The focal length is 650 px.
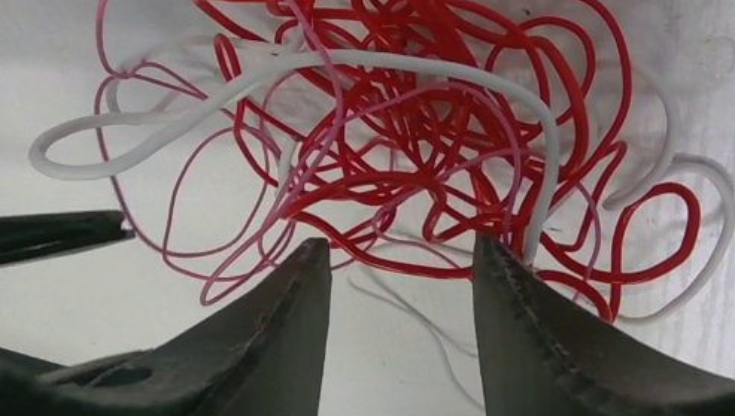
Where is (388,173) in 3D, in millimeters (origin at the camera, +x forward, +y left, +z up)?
(190, -6, 11)

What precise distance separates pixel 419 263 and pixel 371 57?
95mm

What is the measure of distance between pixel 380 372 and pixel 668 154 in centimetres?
17.6

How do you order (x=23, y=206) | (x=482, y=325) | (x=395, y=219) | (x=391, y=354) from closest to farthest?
(x=482, y=325), (x=395, y=219), (x=391, y=354), (x=23, y=206)

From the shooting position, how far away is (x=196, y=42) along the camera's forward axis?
0.200 m

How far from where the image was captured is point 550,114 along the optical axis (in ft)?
0.479

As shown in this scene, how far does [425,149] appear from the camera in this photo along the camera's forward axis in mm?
185

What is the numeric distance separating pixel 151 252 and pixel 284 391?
0.232m

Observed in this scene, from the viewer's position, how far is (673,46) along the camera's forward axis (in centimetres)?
14.1

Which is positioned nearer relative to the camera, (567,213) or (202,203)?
(567,213)

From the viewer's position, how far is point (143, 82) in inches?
8.80

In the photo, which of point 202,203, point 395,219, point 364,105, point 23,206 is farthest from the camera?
point 23,206

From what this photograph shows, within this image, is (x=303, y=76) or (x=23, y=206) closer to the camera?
(x=303, y=76)

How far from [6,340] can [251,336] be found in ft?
1.519

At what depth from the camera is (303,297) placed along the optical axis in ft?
0.342

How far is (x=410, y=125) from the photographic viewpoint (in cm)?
17.6

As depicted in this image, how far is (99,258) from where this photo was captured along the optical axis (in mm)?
328

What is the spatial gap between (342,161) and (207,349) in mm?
116

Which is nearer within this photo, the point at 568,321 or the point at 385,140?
the point at 568,321

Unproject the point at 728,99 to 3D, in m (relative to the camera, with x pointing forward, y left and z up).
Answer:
(0.144, -0.085, 0.026)

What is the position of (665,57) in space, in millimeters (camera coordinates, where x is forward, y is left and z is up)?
(143, -69, 35)

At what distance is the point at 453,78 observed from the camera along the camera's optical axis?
0.515 ft

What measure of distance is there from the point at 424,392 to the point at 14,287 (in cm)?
26.4
